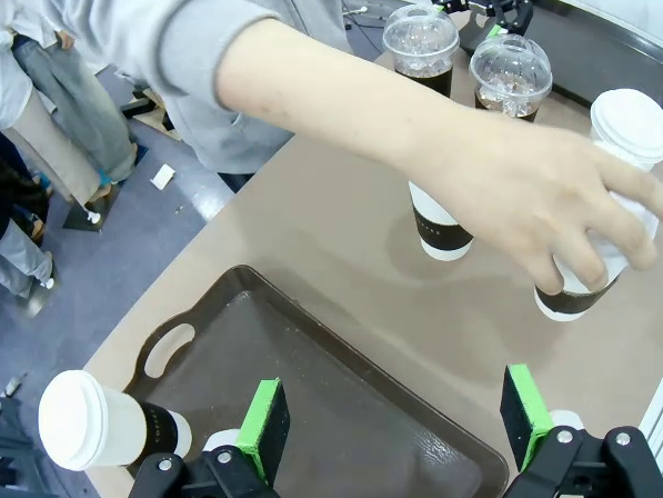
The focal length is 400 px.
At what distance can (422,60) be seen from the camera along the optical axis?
41.6cm

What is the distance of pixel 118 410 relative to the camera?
0.295m

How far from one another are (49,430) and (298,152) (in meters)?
0.472

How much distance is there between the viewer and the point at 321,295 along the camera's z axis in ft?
1.523

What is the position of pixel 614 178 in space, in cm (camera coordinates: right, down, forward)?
(16.9, -4.3, 19.7)

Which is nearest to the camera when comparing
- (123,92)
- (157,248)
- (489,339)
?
(489,339)

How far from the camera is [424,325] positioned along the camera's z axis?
16.57 inches

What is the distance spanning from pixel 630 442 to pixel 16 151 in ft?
8.642

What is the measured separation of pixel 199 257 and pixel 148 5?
0.337 meters

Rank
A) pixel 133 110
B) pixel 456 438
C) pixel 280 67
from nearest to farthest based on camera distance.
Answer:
pixel 280 67 → pixel 456 438 → pixel 133 110

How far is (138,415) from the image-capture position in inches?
12.84

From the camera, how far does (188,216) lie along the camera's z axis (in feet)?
5.651

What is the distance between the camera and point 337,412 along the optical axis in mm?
397

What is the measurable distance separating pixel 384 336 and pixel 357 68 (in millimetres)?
281

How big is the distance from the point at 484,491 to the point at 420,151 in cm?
32.3

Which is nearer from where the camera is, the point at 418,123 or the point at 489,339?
the point at 418,123

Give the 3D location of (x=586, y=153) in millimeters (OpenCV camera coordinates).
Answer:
(150, -57, 200)

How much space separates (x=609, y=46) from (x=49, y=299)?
7.781 feet

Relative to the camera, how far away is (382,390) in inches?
15.51

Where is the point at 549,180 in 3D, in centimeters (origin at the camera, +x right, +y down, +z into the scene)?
(12.5, -4.0, 20.6)

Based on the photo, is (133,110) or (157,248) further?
(133,110)

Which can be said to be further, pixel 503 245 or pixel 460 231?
pixel 460 231

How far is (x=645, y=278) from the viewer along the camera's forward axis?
0.378 meters
